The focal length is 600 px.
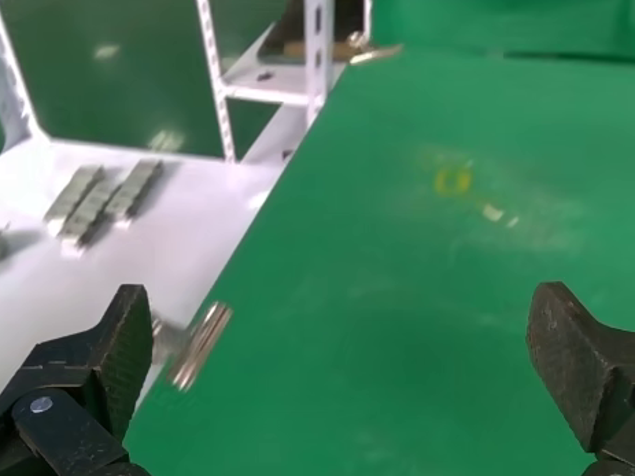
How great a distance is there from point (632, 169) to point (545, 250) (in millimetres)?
162

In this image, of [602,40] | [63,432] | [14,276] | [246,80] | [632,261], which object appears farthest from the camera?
[246,80]

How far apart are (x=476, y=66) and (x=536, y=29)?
75.1cm

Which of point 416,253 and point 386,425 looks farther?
point 416,253

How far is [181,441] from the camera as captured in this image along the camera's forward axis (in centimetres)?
36.0

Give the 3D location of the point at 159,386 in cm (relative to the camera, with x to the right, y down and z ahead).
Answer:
(-10.6, 9.9, 39.3)

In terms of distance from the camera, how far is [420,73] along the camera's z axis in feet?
2.440

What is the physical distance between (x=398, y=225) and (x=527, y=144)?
0.628 ft

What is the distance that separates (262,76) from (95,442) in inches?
75.33

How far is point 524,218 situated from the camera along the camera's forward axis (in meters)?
0.524

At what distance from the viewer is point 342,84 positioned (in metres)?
0.728

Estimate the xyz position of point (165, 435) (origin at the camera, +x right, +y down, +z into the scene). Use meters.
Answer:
(-0.095, 0.123, 0.364)

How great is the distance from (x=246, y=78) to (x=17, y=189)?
1194 mm

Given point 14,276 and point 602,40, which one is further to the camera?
point 602,40

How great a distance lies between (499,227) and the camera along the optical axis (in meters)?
0.516

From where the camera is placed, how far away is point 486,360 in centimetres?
40.6

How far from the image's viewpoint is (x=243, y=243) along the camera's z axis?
504 millimetres

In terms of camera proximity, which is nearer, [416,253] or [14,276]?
[416,253]

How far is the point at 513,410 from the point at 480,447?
3.6 cm

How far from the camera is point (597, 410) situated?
12.3cm

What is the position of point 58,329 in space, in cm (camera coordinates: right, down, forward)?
(-27.1, 9.6, 60.9)

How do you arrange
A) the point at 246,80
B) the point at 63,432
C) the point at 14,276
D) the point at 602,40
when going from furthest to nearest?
1. the point at 246,80
2. the point at 602,40
3. the point at 14,276
4. the point at 63,432

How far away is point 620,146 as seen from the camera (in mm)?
609
